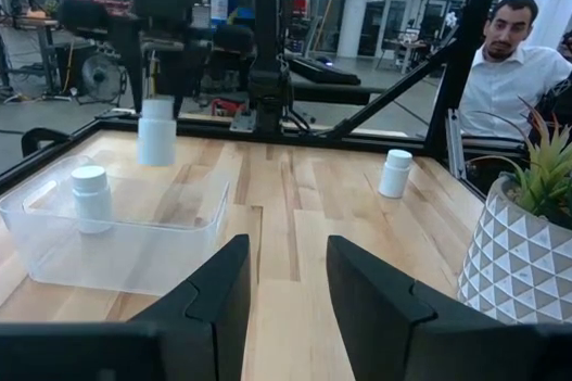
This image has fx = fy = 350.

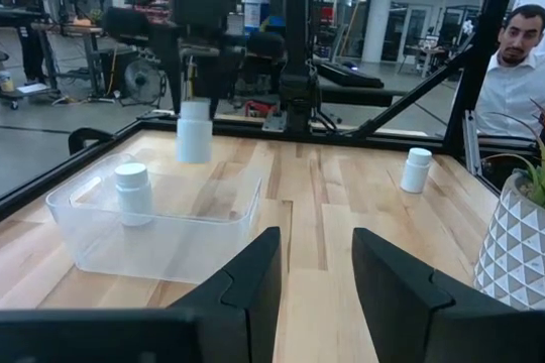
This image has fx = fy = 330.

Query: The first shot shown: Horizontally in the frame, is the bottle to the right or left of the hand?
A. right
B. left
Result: B
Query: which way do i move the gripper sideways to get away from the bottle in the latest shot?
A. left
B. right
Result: B
